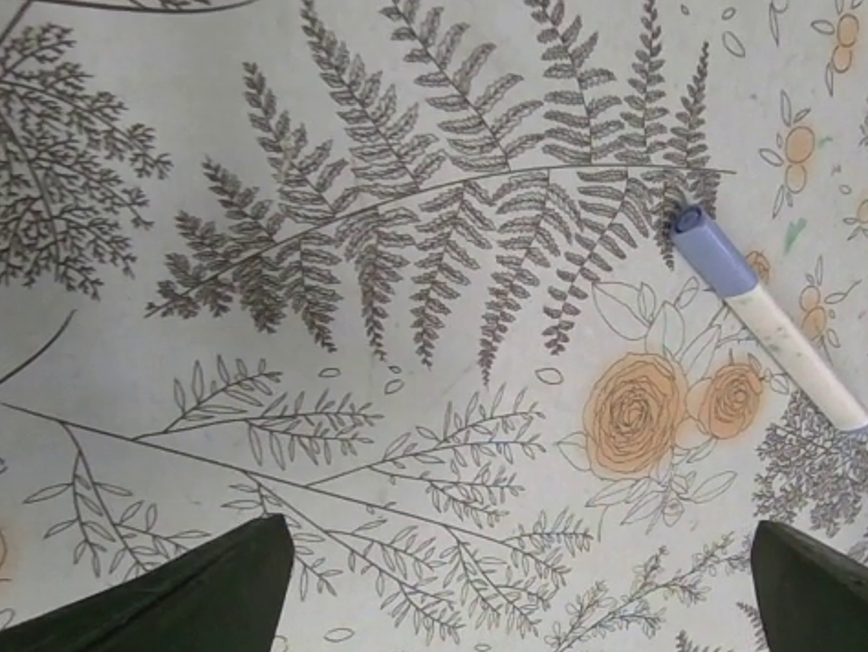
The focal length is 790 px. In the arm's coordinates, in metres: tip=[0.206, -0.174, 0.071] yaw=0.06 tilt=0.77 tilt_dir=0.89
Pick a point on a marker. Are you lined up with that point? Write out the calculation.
Marker: at (700, 240)
Where the gripper would land if lowered straight down: (385, 443)
Gap right in the image ≈ 0.093 m
Gap up in the image ≈ 0.047 m
Image right, in the arm's axes = (cos(yaw), sin(yaw)) = (cos(0.06), sin(0.06)) = (0.998, 0.060)
Image up, in the arm's axes = (-sin(yaw), cos(yaw)) = (-0.060, 0.998)
Move = gap right × image right + gap up × image up = 0.093 × (0.998, 0.060) + 0.047 × (-0.060, 0.998) = (0.090, 0.052) m
New position = tip + move = (0.206, -0.174) + (0.090, 0.052) = (0.296, -0.122) m
Length of the move = √(0.090² + 0.052²) = 0.104 m
Lined up (within 0.02 m)? 0.104 ≥ 0.02, so no
